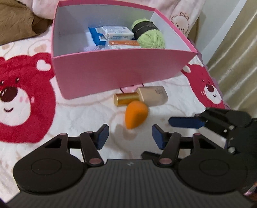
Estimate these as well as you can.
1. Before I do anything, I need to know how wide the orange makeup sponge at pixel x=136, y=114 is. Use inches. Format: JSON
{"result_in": 1.6}
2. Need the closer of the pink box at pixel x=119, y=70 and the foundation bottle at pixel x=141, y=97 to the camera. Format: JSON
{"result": "pink box"}
